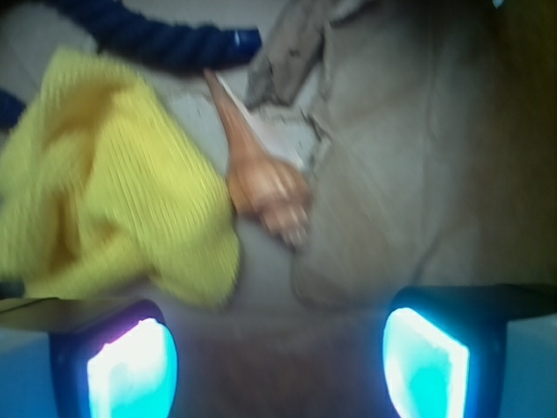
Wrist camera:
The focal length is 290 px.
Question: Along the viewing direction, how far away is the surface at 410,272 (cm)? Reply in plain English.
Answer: Maybe 12.7 centimetres.

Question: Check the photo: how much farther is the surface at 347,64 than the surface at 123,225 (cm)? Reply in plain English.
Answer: Something like 4.0 centimetres.

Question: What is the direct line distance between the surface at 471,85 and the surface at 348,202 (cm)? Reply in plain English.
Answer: I'd say 7.2 centimetres.

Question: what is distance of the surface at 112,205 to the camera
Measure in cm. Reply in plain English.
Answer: Around 8.1 centimetres.

